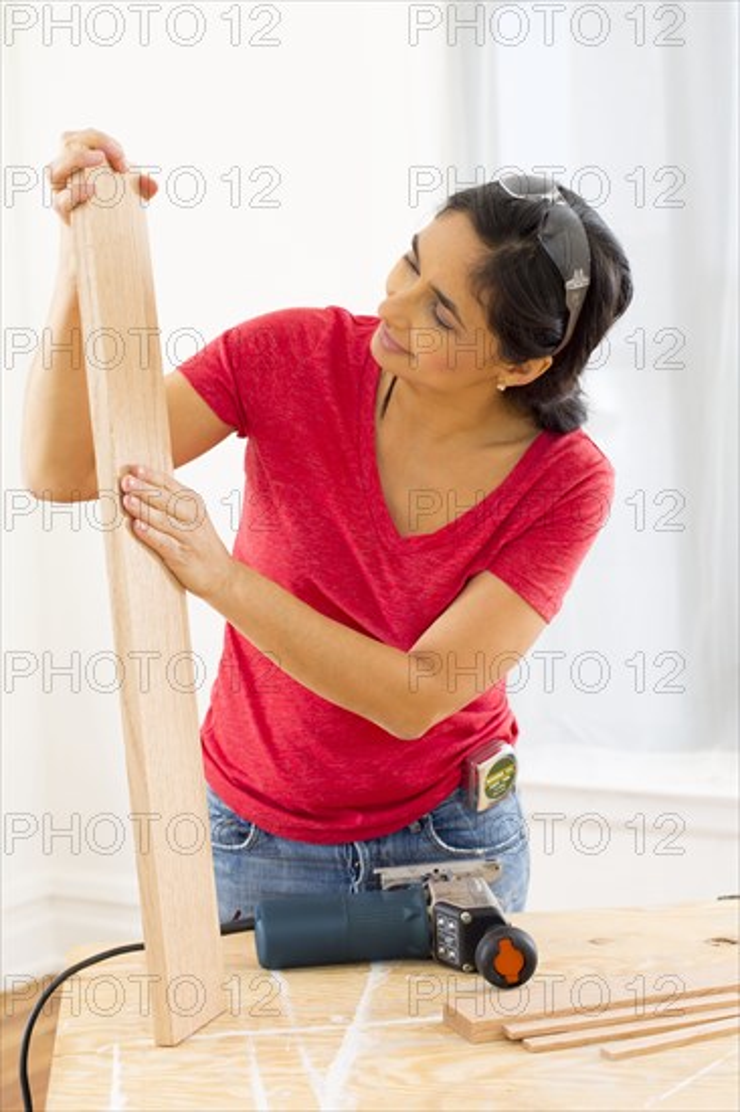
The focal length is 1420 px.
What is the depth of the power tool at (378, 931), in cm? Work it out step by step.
Edges: (255, 916), (533, 940)
Real size across the view ~ 27.2 cm
Size in pixels = sqrt((533 - 255)**2 + (940 - 916)**2) = 279 px
Distance from the camera = focal length * real size / size in pixels = 1420 * 27.2 / 279 = 138.4 cm
